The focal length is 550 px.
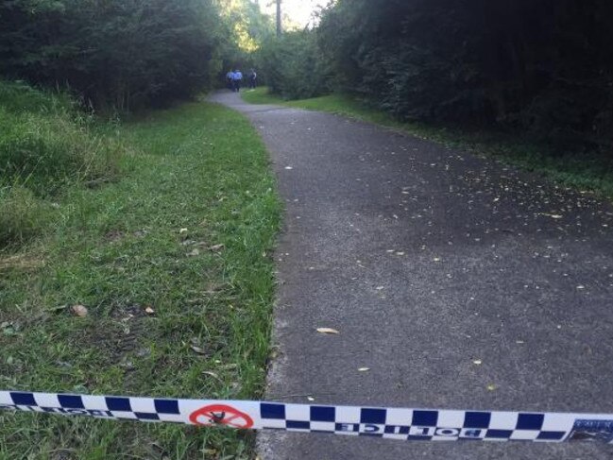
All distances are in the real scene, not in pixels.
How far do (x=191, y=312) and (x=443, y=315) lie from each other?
5.63ft

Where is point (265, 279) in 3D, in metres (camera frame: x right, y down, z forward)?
(-0.31, 0.38, 4.27)

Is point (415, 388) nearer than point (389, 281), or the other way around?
point (415, 388)

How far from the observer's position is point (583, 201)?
6.29m

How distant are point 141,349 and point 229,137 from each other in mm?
8143

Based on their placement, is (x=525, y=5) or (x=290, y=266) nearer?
(x=290, y=266)

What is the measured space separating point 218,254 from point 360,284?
125 centimetres

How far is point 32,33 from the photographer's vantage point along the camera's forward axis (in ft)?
40.6

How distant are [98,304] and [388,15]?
995 cm

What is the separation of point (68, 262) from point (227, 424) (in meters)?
2.81

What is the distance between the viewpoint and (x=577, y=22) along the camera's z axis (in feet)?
27.4

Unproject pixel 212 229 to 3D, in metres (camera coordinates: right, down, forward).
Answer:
(-0.92, -0.01, 5.36)

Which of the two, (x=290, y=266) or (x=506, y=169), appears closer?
(x=290, y=266)

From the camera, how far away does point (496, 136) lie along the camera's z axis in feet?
33.3

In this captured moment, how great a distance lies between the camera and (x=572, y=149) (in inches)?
330

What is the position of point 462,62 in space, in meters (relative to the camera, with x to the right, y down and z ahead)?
(2.91, -3.12, 10.28)

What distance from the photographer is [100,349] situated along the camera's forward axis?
131 inches

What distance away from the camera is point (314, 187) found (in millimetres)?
7394

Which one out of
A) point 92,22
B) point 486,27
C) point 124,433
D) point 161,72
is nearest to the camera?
point 124,433

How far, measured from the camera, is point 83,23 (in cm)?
1296

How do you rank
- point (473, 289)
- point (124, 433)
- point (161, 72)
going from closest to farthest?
point (124, 433)
point (473, 289)
point (161, 72)

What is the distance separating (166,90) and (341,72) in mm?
6045

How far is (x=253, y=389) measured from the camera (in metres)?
2.96
